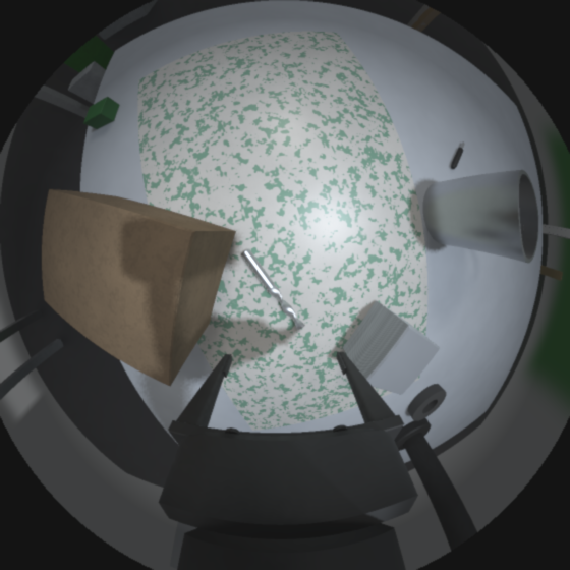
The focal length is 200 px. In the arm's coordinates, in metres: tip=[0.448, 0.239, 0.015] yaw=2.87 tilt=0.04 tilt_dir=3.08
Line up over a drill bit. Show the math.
Drill bit: at (270, 286)
Where the gripper would land: (281, 317)
Gap right in the image ≈ -0.007 m
Gap up in the image ≈ 0.030 m
Image right, in the arm's axes = (cos(yaw), sin(yaw)) = (cos(2.87), sin(2.87)) = (-0.963, 0.268)
Image up, in the arm's axes = (-sin(yaw), cos(yaw)) = (-0.268, -0.963)
Move = gap right · image right + gap up · image up = -0.007 · (-0.963, 0.268) + 0.030 · (-0.268, -0.963) = (-0.001, -0.031) m
Target = tip + move = (0.448, 0.239) + (-0.001, -0.031) = (0.447, 0.208) m
Length of the move = √((-0.001)² + (-0.031)²) = 0.031 m
Lined up already (within 0.02 m)? 0.031 ≥ 0.02, so no
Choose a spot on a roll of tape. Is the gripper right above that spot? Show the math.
Roll of tape: at (425, 398)
Where the gripper would land: (281, 317)
Gap right in the image ≈ 0.209 m
Gap up in the image ≈ -0.147 m
Image right, in the arm's axes = (cos(yaw), sin(yaw)) = (cos(2.87), sin(2.87)) = (-0.963, 0.268)
Image up, in the arm's axes = (-sin(yaw), cos(yaw)) = (-0.268, -0.963)
Move = gap right · image right + gap up · image up = 0.209 · (-0.963, 0.268) + (-0.147) · (-0.268, -0.963) = (-0.162, 0.198) m
Target = tip + move = (0.448, 0.239) + (-0.162, 0.198) = (0.286, 0.437) m
Length of the move = √((-0.162)² + 0.198²) = 0.256 m
Lined up (within 0.02 m)? 0.256 ≥ 0.02, so no
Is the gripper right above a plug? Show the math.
Plug: at (457, 156)
Where the gripper would land: (281, 317)
Gap right in the image ≈ 0.203 m
Gap up in the image ≈ 0.176 m
Image right, in the arm's axes = (cos(yaw), sin(yaw)) = (cos(2.87), sin(2.87)) = (-0.963, 0.268)
Image up, in the arm's axes = (-sin(yaw), cos(yaw)) = (-0.268, -0.963)
Move = gap right · image right + gap up · image up = 0.203 · (-0.963, 0.268) + 0.176 · (-0.268, -0.963) = (-0.243, -0.115) m
Target = tip + move = (0.448, 0.239) + (-0.243, -0.115) = (0.205, 0.124) m
Length of the move = √((-0.243)² + (-0.115)²) = 0.269 m
Lined up (within 0.02 m)? 0.269 ≥ 0.02, so no
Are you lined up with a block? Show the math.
Block: at (389, 350)
Where the gripper would land: (281, 317)
Gap right in the image ≈ 0.076 m
Gap up in the image ≈ -0.008 m
Image right, in the arm's axes = (cos(yaw), sin(yaw)) = (cos(2.87), sin(2.87)) = (-0.963, 0.268)
Image up, in the arm's axes = (-sin(yaw), cos(yaw)) = (-0.268, -0.963)
Move = gap right · image right + gap up · image up = 0.076 · (-0.963, 0.268) + (-0.008) · (-0.268, -0.963) = (-0.071, 0.028) m
Target = tip + move = (0.448, 0.239) + (-0.071, 0.028) = (0.377, 0.267) m
Length of the move = √((-0.071)² + 0.028²) = 0.076 m
Lined up (within 0.02 m)? 0.076 ≥ 0.02, so no
